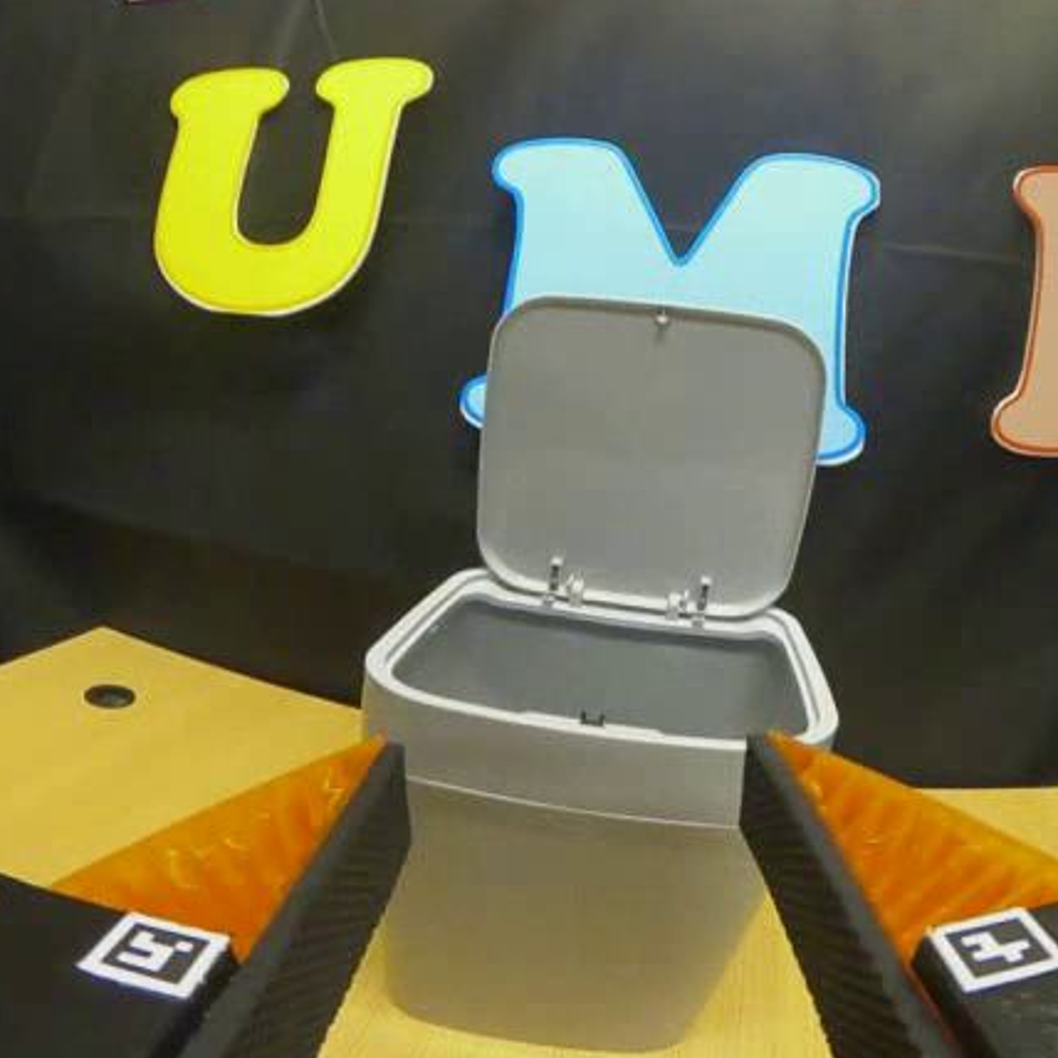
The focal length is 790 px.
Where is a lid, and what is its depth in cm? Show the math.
Location: (648, 443)
Endpoints: (483, 437), (815, 474)
Apparent size = sqrt((815 - 483)**2 + (474 - 437)**2) = 334 px
Real size ~ 18.2 cm
Depth = focal length * real size / apparent size = 790 * 18.2 / 334 = 43.0 cm
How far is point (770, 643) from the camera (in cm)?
40.8
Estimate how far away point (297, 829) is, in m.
0.11
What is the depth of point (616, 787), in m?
0.26
